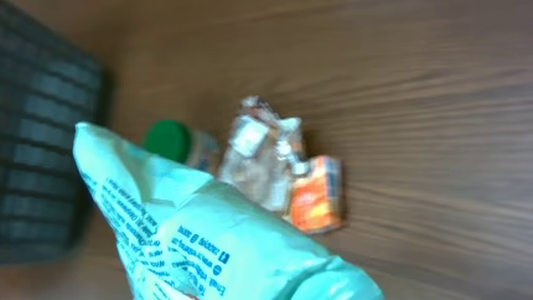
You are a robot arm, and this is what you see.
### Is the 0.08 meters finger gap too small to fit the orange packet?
no

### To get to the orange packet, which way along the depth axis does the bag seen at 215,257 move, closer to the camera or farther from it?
farther

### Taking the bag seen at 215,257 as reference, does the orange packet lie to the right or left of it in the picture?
right

